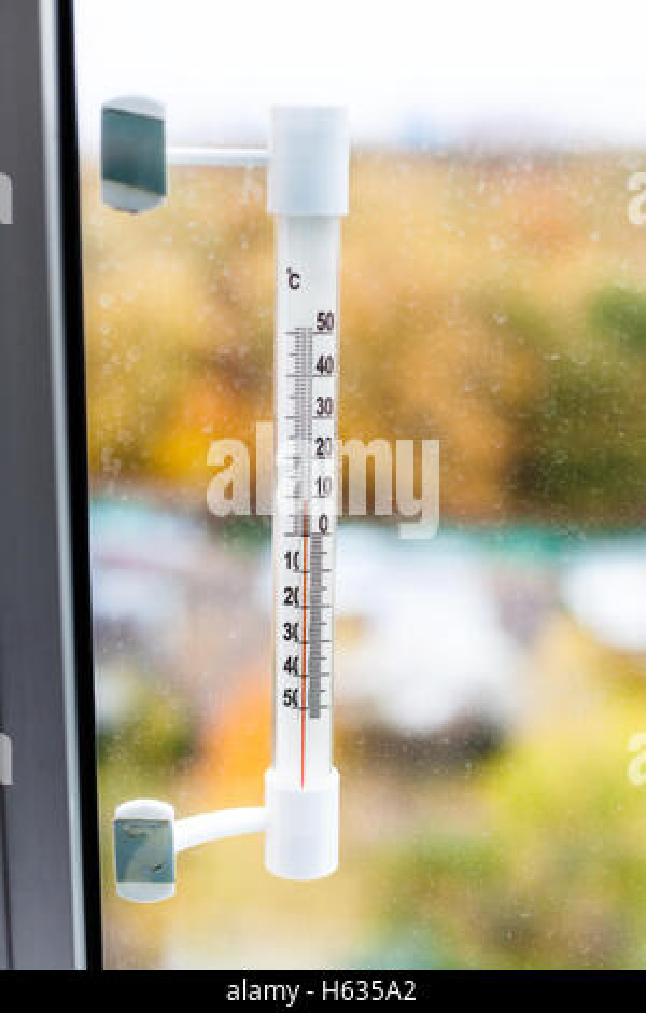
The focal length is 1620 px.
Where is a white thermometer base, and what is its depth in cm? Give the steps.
Location: (302, 828)
Edge pixels: (302, 789), (302, 878)
Size in pixels = 878 − 789 = 89 px
True size ≈ 2.3 cm
Distance from the camera = focal length × true size ÷ size in pixels = 1620 × 2.3 ÷ 89 = 41.9 cm
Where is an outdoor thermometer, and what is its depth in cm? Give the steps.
Location: (298, 488)
Edge pixels: (272, 113), (272, 869)
Size in pixels = 869 − 113 = 756 px
True size ≈ 19.7 cm
Distance from the camera = focal length × true size ÷ size in pixels = 1620 × 19.7 ÷ 756 = 42.2 cm
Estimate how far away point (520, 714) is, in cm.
45.6
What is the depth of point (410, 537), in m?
0.452
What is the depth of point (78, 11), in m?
0.429
